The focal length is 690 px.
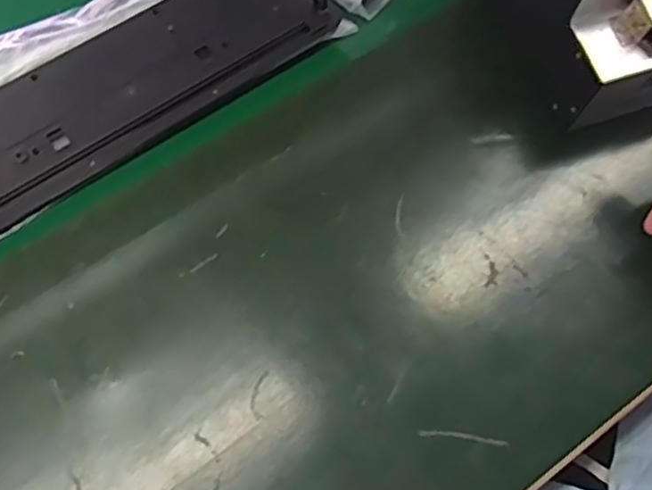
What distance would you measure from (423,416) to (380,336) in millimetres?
61

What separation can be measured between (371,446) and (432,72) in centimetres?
30.1

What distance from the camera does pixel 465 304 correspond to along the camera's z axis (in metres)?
0.505

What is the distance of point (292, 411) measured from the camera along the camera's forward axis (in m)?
0.475

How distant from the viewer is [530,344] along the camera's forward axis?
1.635 feet

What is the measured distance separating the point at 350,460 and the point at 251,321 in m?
0.116

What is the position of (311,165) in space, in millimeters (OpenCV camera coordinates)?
(-11, -62, 535)

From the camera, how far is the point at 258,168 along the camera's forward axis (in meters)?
0.532

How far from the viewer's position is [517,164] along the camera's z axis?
1.812 feet

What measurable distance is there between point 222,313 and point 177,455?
9.8 centimetres

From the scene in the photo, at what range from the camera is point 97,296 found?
1.617 feet

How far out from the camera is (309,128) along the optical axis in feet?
1.776

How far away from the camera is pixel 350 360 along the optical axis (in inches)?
19.21

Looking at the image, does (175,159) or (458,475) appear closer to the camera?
(458,475)

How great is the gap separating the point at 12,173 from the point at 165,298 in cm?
15.2

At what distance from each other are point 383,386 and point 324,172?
16.6 centimetres

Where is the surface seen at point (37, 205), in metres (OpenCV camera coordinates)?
(-0.217, -0.030, 0.519)

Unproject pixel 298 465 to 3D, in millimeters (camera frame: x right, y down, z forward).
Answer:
(-18, 145, 466)

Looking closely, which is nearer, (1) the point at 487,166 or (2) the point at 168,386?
(2) the point at 168,386

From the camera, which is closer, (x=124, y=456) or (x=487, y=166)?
(x=124, y=456)

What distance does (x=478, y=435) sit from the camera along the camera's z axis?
18.75 inches
